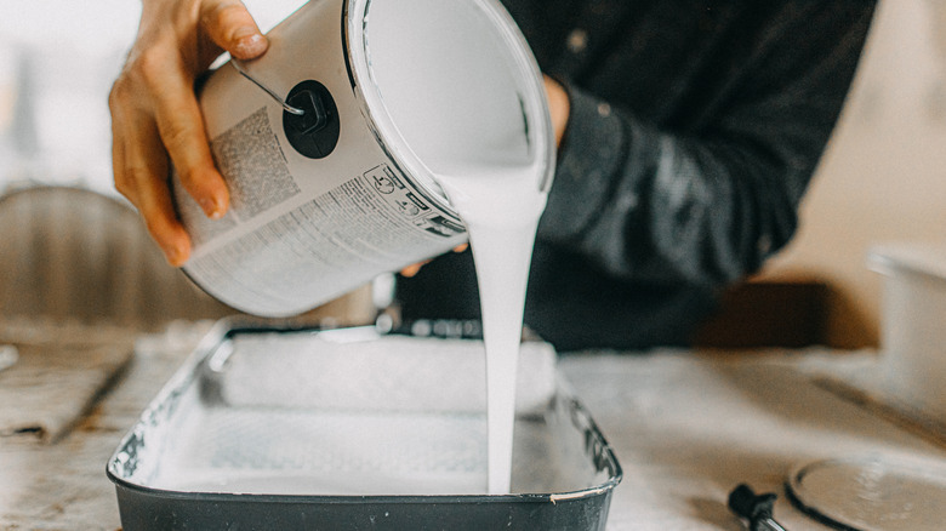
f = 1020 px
How far away does the wire handle at 266,89 sit from the point where this was shot (meters)? 0.537 m
